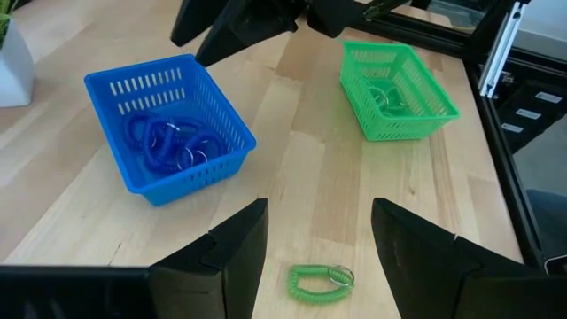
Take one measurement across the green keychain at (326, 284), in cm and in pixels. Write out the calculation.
Real span ≈ 6.3 cm
Opposite edges: (288, 284), (353, 284)
Span in the image = 353 - 288 = 65 px
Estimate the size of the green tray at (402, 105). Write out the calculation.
Real span ≈ 16.5 cm
Opposite edges: (360, 41), (421, 137)
Span in the image = √((421 - 360)² + (137 - 41)²) = 114 px
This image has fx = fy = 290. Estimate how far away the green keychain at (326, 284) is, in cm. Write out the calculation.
Distance = focal length × real span / span in the image = 290 × 6.3 / 65 = 28.1 cm
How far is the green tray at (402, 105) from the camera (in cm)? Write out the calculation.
Distance = focal length × real span / span in the image = 290 × 16.5 / 114 = 42.0 cm
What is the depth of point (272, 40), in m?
0.498
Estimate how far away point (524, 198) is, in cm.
36.9
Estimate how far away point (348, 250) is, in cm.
29.1
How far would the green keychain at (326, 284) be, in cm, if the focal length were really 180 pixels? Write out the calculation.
Distance = focal length × real span / span in the image = 180 × 6.3 / 65 = 17.4 cm
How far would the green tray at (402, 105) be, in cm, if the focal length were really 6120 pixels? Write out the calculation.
Distance = focal length × real span / span in the image = 6120 × 16.5 / 114 = 885.8 cm
